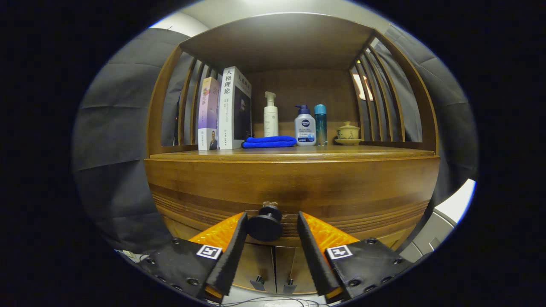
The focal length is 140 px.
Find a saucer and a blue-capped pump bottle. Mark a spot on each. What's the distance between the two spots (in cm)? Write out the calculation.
Saucer: pixel (347, 143), depth ≈ 38.3 cm
Blue-capped pump bottle: pixel (305, 127), depth ≈ 37.9 cm
Gap in the image plane ≈ 14.2 cm
Depth gap = 38.3 - 37.9 = 0.4 cm
Distance = √(gap in the image plane² + depth gap²) = √(14.2² + 0.4²) = 14.2 cm
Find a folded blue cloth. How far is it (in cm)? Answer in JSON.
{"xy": [269, 141], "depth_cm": 35.2}
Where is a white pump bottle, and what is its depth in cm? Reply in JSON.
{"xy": [270, 116], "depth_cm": 39.7}
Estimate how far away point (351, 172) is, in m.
0.147
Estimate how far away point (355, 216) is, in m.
0.149
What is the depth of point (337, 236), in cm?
8.7
